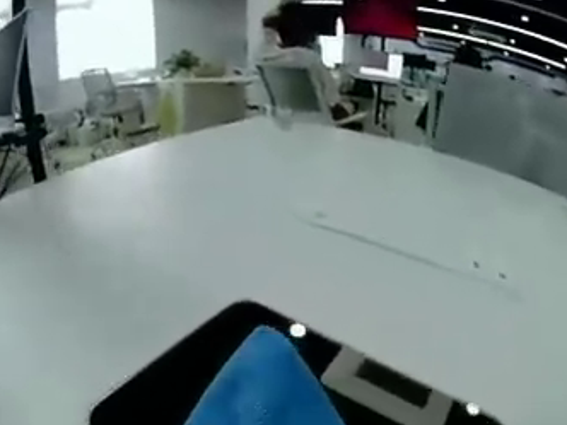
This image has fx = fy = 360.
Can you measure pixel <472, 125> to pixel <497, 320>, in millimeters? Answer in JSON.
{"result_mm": 738}
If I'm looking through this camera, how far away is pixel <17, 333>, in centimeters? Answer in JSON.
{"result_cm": 22.3}
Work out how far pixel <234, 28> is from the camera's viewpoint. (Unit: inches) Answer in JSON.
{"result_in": 231.2}
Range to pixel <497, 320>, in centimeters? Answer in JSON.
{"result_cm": 28.4}
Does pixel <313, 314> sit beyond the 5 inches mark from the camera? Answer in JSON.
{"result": true}
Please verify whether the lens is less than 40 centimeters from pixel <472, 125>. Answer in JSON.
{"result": false}
